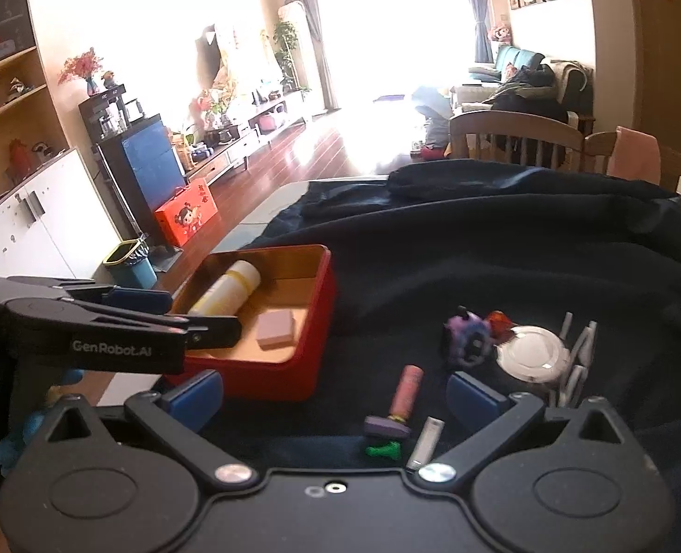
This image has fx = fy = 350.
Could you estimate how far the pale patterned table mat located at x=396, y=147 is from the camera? I don't see the pale patterned table mat anywhere in the frame.
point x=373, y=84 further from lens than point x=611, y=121 Yes.
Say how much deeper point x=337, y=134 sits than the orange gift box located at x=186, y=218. The gap is 4.9ft.
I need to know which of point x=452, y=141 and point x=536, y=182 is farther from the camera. Point x=452, y=141 is deeper.
